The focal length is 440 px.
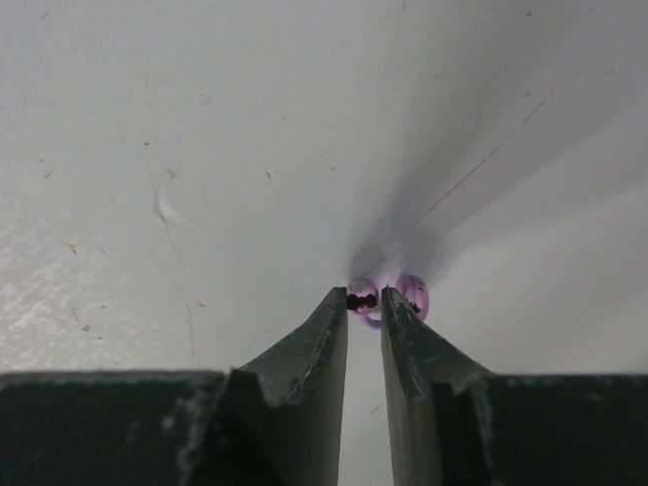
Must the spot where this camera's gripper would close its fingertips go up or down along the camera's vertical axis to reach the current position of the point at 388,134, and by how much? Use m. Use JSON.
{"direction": "up", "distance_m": 0.050}

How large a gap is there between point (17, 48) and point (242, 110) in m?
0.050

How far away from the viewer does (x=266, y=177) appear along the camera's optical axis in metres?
0.130

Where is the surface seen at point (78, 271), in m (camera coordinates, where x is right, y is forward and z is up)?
(-0.074, 0.138, -0.009)

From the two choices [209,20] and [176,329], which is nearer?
[209,20]

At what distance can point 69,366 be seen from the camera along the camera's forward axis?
0.159m

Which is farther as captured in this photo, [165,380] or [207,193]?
[207,193]

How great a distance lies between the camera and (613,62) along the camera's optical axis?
126mm

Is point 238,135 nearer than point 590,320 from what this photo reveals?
Yes

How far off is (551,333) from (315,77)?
0.526 feet

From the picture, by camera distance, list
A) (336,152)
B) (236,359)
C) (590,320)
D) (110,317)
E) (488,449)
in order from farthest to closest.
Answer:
(590,320), (236,359), (110,317), (336,152), (488,449)

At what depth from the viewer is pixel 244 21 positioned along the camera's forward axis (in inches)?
4.21

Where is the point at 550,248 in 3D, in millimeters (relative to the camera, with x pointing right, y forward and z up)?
(90, 165, -2)

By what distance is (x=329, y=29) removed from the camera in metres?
0.110

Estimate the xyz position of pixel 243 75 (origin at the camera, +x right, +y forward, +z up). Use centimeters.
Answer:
(-2.0, 11.4, 4.3)

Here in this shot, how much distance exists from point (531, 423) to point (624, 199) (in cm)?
16.5

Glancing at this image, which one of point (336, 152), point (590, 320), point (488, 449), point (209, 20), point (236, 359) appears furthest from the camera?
point (590, 320)

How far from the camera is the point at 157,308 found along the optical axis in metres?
0.151

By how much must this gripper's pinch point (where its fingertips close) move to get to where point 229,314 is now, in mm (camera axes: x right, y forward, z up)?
(-47, 8, -7)

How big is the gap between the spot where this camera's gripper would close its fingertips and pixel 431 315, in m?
0.042

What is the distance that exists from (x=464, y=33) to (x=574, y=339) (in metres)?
0.160

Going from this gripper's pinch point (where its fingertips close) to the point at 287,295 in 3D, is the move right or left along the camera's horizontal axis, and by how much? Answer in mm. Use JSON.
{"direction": "left", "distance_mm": 27}

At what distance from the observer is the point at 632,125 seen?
0.457 ft

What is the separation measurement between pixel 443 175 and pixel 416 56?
0.128 feet

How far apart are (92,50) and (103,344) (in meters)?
0.096

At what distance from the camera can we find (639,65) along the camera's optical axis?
127mm

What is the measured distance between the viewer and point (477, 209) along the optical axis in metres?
0.149
